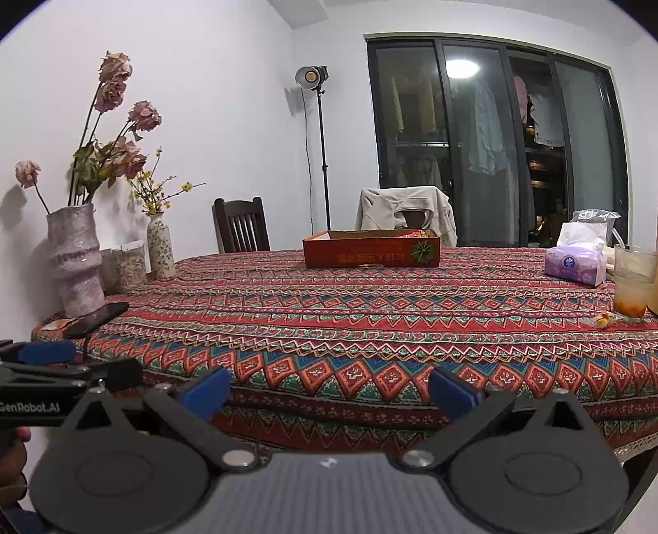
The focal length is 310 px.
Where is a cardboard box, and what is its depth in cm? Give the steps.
Pixel: (403, 247)
Endpoints: (303, 248), (439, 247)
Span in the image = √((439 - 303)² + (248 - 247)²) = 136 px
Physical span ≈ 32.0 cm
Depth = focal length × physical span / span in the image = 310 × 32.0 / 136 = 72.9 cm
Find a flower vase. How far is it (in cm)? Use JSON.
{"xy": [161, 254], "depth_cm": 75.9}
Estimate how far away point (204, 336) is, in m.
0.38
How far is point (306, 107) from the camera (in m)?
1.94
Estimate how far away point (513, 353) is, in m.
0.27
